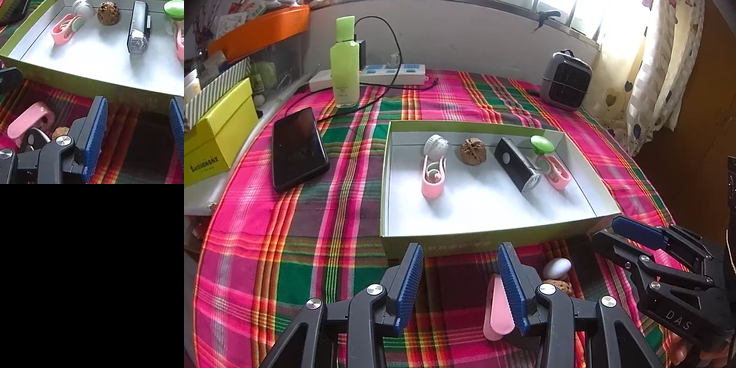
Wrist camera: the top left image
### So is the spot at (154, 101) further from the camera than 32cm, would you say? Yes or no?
no

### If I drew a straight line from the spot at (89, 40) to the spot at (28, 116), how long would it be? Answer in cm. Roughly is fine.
My estimate is 12cm.

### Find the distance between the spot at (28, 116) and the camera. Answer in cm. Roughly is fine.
Roughly 18cm.

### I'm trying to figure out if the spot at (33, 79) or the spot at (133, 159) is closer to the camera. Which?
It's the spot at (133, 159).

